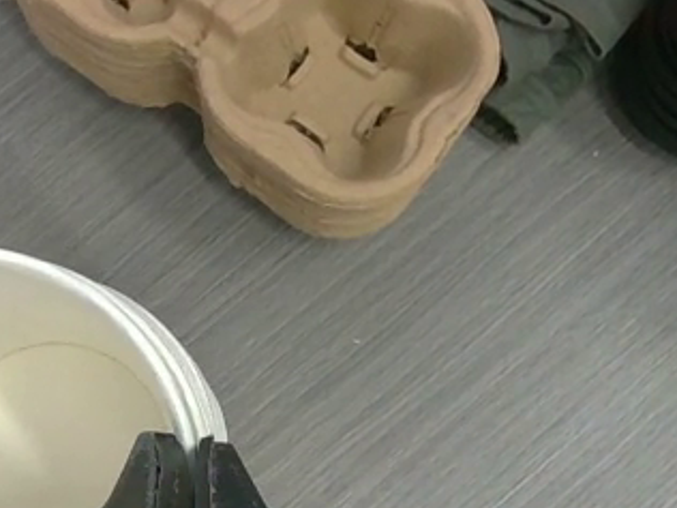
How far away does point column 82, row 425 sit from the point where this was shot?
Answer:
around 18.9 cm
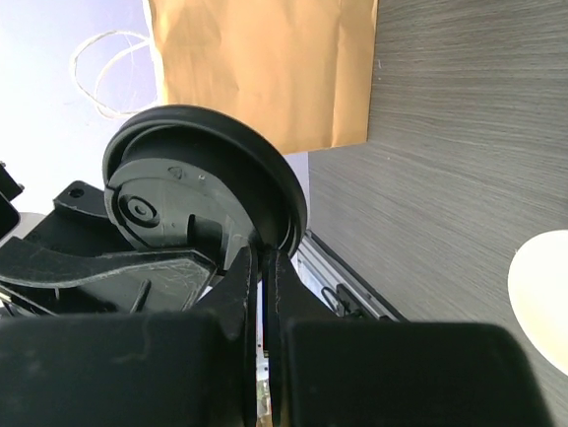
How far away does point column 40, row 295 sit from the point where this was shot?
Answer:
around 19.3 cm
